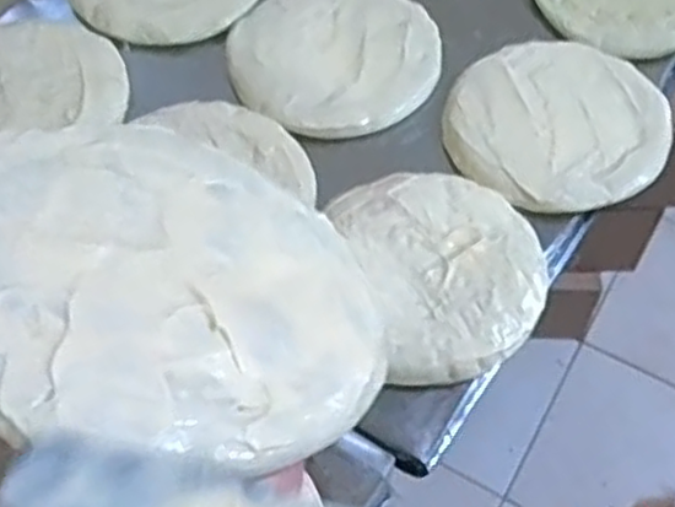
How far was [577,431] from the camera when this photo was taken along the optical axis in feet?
4.718

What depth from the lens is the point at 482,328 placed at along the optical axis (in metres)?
0.693

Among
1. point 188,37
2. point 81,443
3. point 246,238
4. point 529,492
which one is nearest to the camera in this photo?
point 81,443

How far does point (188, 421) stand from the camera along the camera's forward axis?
1.068 feet

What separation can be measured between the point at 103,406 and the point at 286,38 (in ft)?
2.068

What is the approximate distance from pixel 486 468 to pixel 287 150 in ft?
2.491

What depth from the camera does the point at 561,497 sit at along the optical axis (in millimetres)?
1397

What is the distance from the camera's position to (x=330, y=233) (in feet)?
1.464

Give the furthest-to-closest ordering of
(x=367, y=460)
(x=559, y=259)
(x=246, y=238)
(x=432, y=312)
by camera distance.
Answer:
(x=559, y=259), (x=432, y=312), (x=367, y=460), (x=246, y=238)

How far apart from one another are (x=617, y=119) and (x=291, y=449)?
580mm

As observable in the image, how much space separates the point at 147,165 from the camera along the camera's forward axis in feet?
1.414

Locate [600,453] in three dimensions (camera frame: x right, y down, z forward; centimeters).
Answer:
(41.9, 31.9, 142.9)

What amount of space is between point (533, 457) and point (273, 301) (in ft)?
3.662

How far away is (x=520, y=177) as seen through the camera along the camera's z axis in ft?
2.556

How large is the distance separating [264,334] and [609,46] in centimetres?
63.4

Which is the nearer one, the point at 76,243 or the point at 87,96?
the point at 76,243

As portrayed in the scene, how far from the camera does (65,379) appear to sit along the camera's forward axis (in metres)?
0.317

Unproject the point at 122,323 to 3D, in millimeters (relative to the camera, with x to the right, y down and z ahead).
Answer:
(-81, 26, 344)

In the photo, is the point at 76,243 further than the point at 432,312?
No

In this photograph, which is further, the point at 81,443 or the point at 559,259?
the point at 559,259

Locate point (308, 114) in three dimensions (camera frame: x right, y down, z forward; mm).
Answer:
(-27, -129, 843)

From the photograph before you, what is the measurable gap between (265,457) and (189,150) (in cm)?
18.3

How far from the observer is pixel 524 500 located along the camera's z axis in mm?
1376
